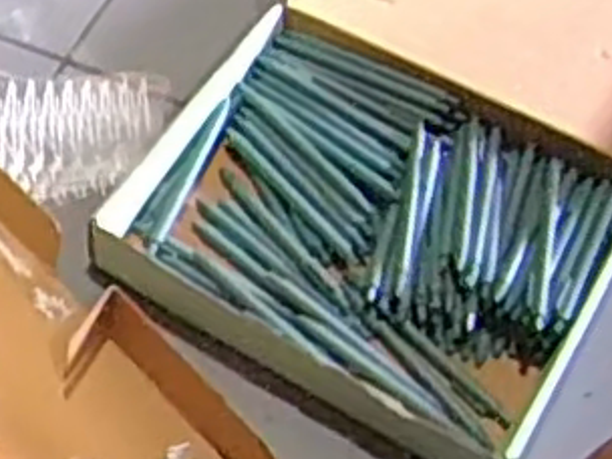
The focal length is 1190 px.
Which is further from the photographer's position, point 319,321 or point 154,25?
point 154,25

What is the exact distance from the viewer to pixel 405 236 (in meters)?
0.814

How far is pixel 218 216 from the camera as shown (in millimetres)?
828

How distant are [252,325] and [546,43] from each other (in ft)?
1.240

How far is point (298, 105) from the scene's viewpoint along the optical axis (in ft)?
2.832

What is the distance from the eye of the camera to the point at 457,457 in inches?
28.84

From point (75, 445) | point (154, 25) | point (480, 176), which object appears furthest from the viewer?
point (154, 25)

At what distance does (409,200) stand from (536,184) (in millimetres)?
86

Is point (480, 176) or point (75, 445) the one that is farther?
point (480, 176)

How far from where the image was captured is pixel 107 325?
74.2 cm

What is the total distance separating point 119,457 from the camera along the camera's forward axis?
2.453 ft

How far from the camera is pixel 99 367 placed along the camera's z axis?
0.746m

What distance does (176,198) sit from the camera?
82.4 cm

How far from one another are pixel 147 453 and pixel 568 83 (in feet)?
1.496

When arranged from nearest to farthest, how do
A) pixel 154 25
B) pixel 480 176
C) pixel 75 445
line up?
1. pixel 75 445
2. pixel 480 176
3. pixel 154 25

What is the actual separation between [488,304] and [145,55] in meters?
0.324

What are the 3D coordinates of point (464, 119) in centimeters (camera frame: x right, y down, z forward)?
(11.1, -7.8, 85.2)

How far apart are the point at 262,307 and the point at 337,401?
3.26 inches

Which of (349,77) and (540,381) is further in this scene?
(349,77)

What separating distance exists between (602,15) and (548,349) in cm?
29.4

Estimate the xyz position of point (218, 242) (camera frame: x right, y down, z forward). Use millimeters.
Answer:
(-60, 9, 816)

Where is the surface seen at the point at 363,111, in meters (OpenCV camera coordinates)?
(0.041, -0.084, 0.857)

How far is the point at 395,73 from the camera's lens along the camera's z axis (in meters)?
0.872
